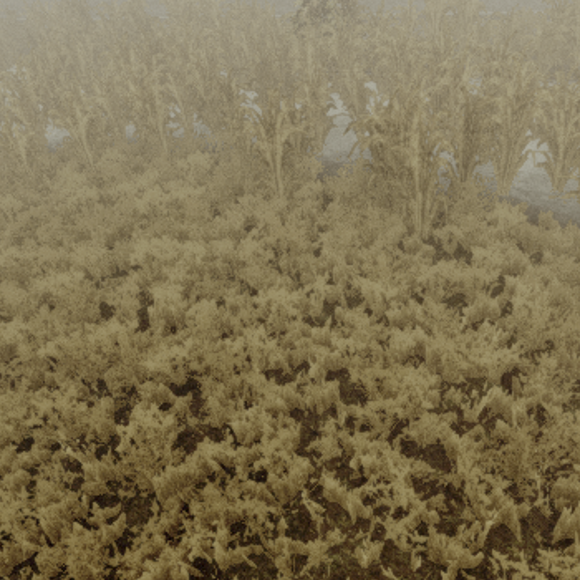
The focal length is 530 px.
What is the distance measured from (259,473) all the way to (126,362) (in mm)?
2060

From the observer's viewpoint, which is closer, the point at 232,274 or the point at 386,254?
the point at 386,254

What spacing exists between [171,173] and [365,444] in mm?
6809

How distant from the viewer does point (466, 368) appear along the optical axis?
217 inches

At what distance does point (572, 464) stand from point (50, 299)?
6.87 meters

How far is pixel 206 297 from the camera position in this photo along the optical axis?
748 cm

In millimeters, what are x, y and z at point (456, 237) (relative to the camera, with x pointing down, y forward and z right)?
(-735, 7540, 2325)

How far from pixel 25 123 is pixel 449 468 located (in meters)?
11.7

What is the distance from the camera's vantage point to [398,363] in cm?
589

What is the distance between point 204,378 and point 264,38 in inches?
424

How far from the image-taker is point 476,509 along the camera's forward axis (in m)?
4.70

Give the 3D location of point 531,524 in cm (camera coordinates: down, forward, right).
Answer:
(206, 475, 211)

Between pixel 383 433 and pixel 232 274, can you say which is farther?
pixel 232 274

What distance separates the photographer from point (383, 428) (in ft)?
18.0

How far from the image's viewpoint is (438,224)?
8.37m

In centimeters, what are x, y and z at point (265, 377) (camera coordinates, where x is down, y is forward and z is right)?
(105, 640, -30)

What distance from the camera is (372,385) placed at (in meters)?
5.47

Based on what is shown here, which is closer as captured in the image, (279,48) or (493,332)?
(493,332)

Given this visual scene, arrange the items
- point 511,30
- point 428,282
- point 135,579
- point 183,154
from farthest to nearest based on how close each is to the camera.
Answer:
1. point 511,30
2. point 183,154
3. point 428,282
4. point 135,579

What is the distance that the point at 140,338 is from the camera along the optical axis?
632cm

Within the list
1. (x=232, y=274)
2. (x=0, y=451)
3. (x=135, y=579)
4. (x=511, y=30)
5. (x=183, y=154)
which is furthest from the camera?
(x=511, y=30)

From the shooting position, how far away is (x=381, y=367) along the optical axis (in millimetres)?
5800

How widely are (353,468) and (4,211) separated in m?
8.00
